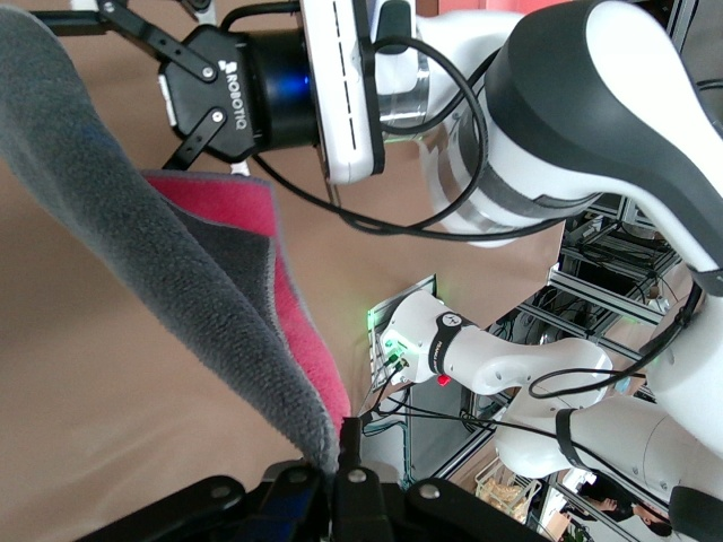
Point column 489, row 459 or the fabric at column 170, row 260: which one is farther away from the camera?
Answer:
point column 489, row 459
Estimate, in the real 3D scene, the distance from point column 618, row 465 to the fabric at column 170, row 260. (Unit: mm) Just the number.
Answer:
559
Can you see whether point column 149, row 67 or point column 24, row 143 is farther from the camera?
Answer:
point column 149, row 67
